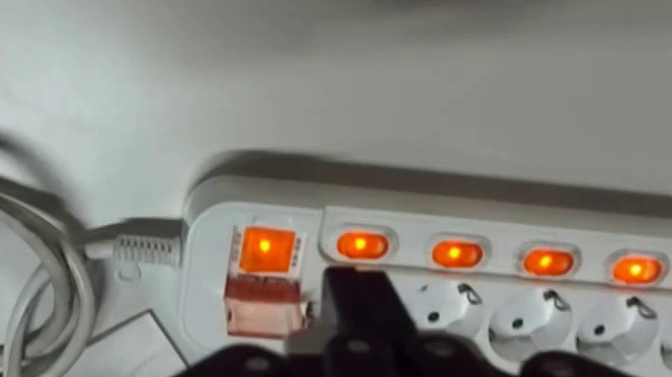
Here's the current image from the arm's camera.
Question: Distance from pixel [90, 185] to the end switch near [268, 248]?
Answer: 8.7 cm

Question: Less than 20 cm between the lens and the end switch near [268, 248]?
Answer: No

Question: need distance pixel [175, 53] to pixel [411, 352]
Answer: 21.3 cm

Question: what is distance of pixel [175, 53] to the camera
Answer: 30.5 cm

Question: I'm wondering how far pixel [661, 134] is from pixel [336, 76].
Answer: 15.7 cm

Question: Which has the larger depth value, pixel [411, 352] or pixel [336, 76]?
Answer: Pixel [336, 76]

